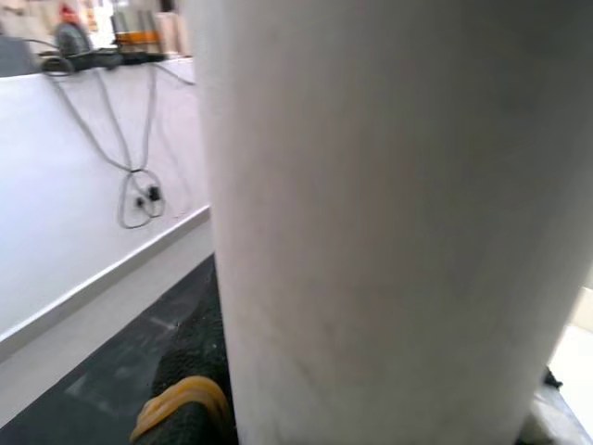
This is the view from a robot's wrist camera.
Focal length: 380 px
Prompt: Give me the depth of pixel (x=443, y=45). Measure in inches. Reply in plain English.
Response: The camera is separated from pixel (x=443, y=45) by 1.4 in.

Prompt: Checking: how far is the leg at (x=389, y=213) from my camera right now? Measure in inches. Reply in plain English.
Response: The leg at (x=389, y=213) has a depth from the camera of 1.6 in.

Prompt: How far away does pixel (x=351, y=415) sit from the point where this was shot? Measure in inches. Reply in plain English.
Response: In this image, the depth of pixel (x=351, y=415) is roughly 2.2 in.

Prompt: In terms of distance to the camera, which is greater: pixel (x=205, y=391) or pixel (x=348, y=72)? Reply in plain English.
Response: When pixel (x=205, y=391) and pixel (x=348, y=72) are compared by camera distance, the farther is pixel (x=205, y=391).

